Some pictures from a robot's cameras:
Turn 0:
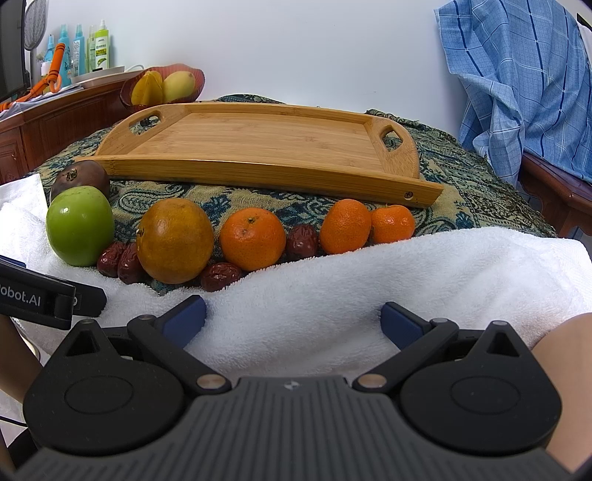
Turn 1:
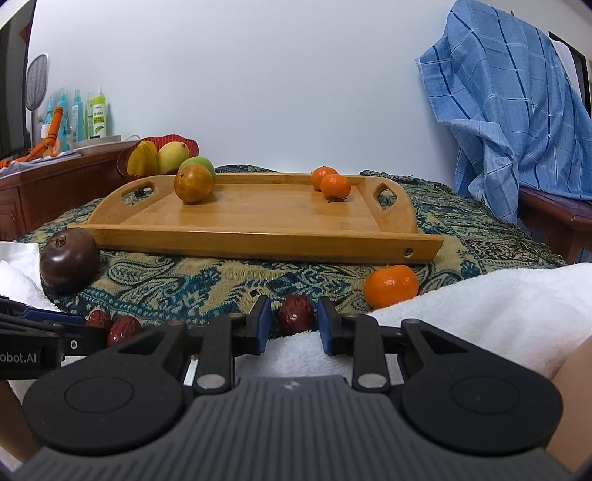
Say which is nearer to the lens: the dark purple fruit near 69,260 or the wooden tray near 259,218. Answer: dark purple fruit
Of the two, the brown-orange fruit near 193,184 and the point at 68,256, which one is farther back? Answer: brown-orange fruit near 193,184
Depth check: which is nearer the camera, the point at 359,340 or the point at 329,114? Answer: point at 359,340
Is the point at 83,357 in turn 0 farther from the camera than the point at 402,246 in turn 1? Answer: Nope
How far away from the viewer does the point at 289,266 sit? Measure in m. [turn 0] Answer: 0.161
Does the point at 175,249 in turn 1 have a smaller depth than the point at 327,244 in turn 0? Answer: Nope
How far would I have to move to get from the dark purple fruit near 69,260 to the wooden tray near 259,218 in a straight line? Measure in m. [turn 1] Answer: 0.200
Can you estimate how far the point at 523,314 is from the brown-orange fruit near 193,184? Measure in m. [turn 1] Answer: 0.367
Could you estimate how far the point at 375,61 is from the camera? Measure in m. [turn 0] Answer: 0.653
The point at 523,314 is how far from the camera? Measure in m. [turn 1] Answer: 0.136
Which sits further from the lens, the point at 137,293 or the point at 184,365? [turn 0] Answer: point at 137,293
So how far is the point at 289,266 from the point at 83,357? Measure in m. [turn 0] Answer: 0.122
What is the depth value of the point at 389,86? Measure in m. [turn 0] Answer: 0.689
